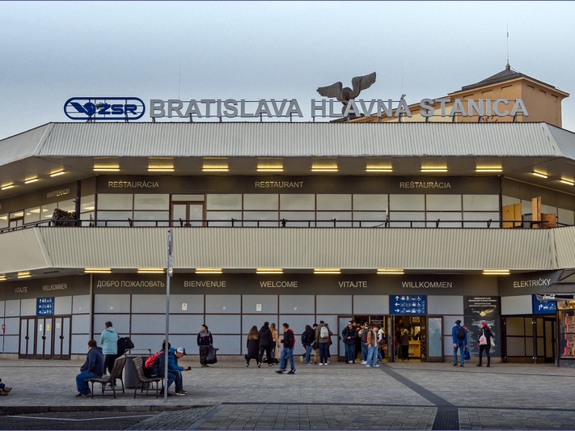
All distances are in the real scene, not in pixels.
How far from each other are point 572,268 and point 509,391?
48.5 ft

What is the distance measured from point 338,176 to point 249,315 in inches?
285

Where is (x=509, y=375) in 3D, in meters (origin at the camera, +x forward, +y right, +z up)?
(27.32, 7.01, -5.06)

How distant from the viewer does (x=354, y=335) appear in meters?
34.9

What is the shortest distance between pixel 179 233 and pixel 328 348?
7722mm

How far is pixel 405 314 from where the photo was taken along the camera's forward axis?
3705 centimetres

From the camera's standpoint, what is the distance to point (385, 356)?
122ft

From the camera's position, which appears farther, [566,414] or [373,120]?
[373,120]

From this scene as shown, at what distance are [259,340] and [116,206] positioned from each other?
398 inches

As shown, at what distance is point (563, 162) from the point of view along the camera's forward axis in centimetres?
3485

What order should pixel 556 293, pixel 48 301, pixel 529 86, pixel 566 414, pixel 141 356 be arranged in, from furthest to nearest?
pixel 529 86, pixel 48 301, pixel 556 293, pixel 141 356, pixel 566 414

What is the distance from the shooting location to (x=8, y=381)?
79.9 ft

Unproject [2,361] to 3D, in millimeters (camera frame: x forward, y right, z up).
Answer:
(37616, -12451, -6384)

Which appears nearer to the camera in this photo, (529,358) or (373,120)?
(529,358)

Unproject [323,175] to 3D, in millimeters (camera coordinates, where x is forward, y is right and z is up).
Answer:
(38068, 1569, 1747)

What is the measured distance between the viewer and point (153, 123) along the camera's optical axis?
35076mm

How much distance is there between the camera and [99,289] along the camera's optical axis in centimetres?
3744

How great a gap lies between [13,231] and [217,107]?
10.1 metres

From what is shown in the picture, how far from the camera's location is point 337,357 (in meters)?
36.8

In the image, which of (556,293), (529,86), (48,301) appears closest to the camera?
(556,293)

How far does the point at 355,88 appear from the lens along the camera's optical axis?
42011 mm

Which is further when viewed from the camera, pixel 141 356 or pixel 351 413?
pixel 141 356

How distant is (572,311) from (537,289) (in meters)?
3.23
